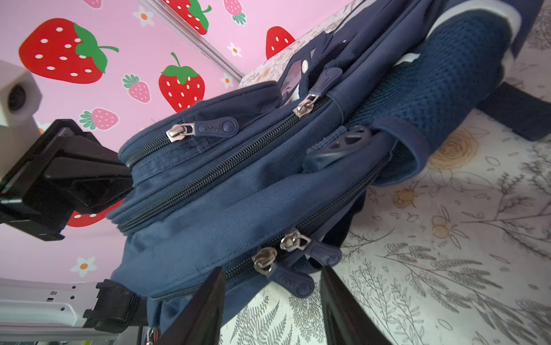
wrist-cam vertical offset from the gripper axis to the bag at x=253, y=175: 2.1 cm up
jaw tips to the bag at x=253, y=175 forward along the approach axis: 6.0 cm
the bag at x=253, y=175 side relative to gripper (left/right): left
